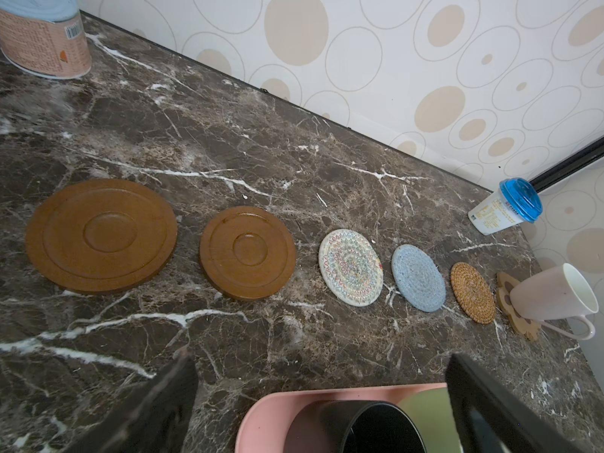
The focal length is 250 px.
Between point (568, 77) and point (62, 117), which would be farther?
point (568, 77)

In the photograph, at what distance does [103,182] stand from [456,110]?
630 millimetres

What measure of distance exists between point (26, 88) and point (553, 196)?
3.510ft

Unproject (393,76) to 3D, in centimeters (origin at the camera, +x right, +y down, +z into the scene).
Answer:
(17.7, -27.1, 47.6)

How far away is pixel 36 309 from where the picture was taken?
21.5 cm

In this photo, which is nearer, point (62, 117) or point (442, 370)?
point (62, 117)

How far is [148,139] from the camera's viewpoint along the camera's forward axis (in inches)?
12.77

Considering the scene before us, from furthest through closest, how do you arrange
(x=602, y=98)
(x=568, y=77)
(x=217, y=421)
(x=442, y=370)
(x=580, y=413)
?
(x=602, y=98)
(x=568, y=77)
(x=580, y=413)
(x=442, y=370)
(x=217, y=421)

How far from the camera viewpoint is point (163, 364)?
0.751ft

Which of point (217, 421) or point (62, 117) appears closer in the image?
point (217, 421)

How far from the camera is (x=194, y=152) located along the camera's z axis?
1.125 feet

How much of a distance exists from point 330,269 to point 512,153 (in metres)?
0.634

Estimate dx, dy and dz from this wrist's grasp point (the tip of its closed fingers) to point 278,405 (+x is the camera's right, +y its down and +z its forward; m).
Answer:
(-0.028, 0.103, 0.141)

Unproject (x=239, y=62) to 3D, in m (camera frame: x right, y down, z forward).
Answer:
(-0.108, -0.272, 0.459)

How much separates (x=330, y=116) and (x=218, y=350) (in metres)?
0.466

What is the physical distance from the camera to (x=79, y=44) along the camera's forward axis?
12.11 inches

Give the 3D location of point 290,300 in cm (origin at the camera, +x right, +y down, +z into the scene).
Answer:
(-1.2, 8.1, 30.0)

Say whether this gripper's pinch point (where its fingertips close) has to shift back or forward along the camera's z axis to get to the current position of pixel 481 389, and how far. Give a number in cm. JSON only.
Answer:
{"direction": "back", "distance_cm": 2.2}

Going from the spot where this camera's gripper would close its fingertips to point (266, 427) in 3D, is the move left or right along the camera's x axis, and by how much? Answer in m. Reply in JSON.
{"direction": "left", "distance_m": 0.038}

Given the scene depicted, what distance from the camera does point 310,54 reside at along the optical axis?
450mm

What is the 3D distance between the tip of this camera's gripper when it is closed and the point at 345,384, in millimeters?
220

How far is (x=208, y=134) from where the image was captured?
0.365 m

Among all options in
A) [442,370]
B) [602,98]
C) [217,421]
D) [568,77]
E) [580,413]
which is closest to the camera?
[217,421]

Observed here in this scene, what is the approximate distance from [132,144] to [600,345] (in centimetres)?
97.9

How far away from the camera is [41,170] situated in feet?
0.864

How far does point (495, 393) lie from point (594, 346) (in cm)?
82.0

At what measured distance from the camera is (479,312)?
1.372 ft
